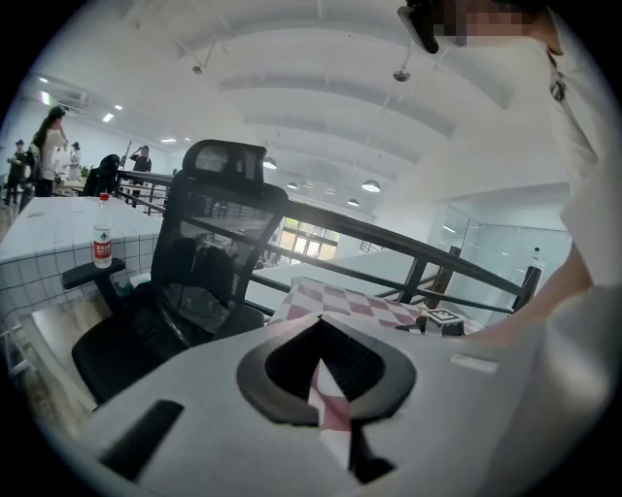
How distant is point [185, 254] from the checkered table at [341, 301]?
0.612 m

Compute the depth of point [363, 138] in camera coordinates.
3.365 m

In this picture, how far from the camera is the checkered table at [341, 301]?
0.489 m

If you measured from the camera, would point [185, 254] or point [261, 130] be closer?
Point [185, 254]

What's the range from the camera to point [389, 133]?
2.906 m

